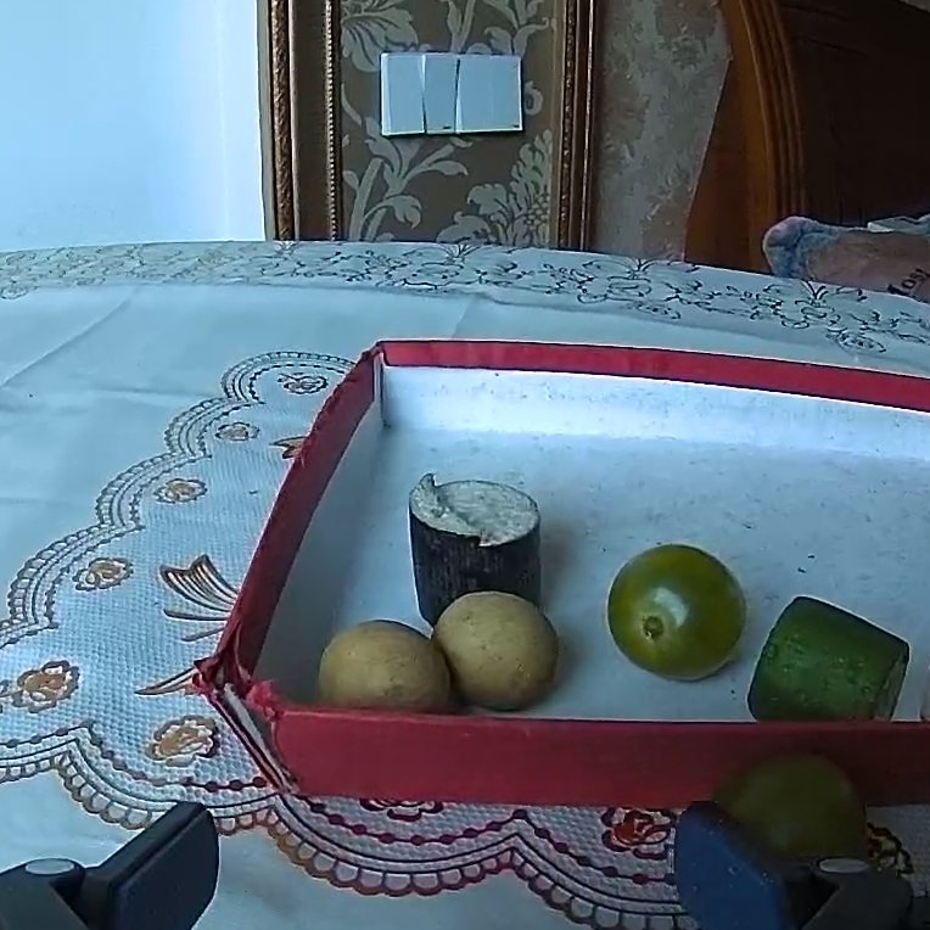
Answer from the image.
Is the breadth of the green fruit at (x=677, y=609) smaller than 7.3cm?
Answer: Yes
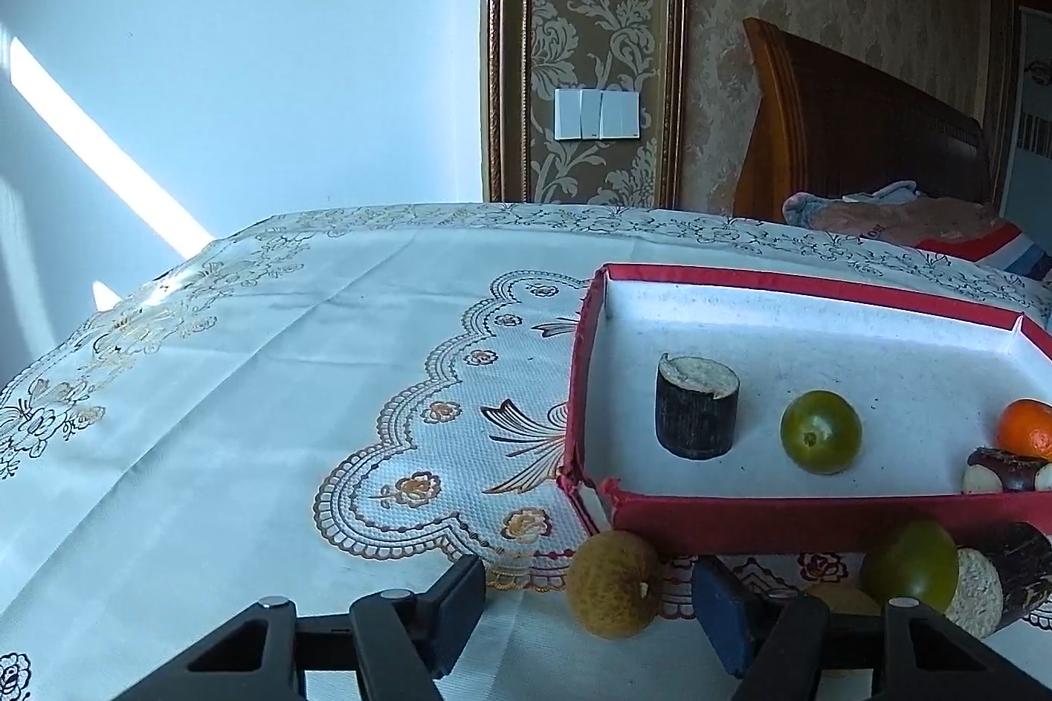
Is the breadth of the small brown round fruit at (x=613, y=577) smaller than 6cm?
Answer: Yes
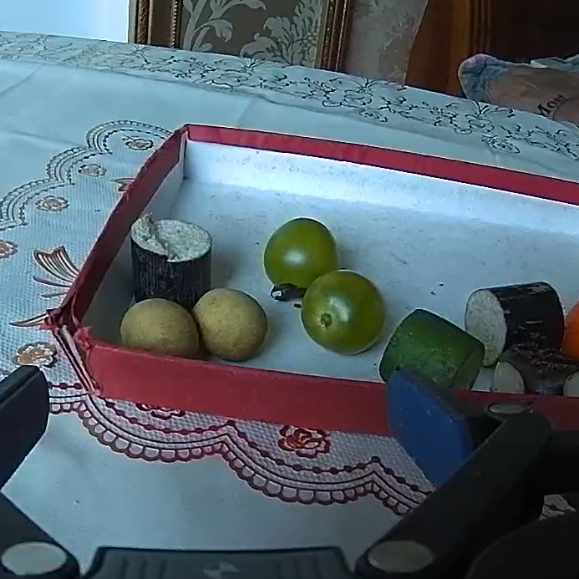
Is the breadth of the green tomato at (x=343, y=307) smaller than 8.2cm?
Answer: Yes
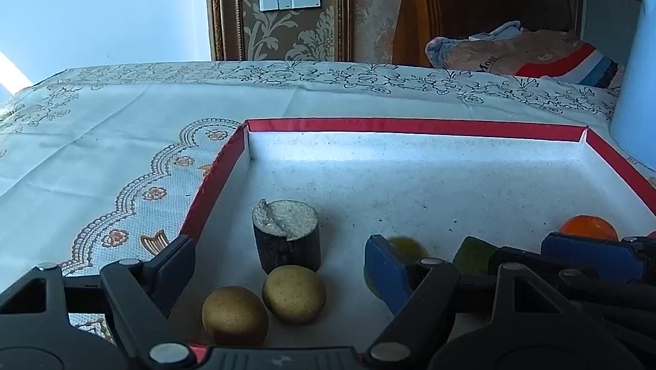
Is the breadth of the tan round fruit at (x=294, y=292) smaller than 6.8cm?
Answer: Yes
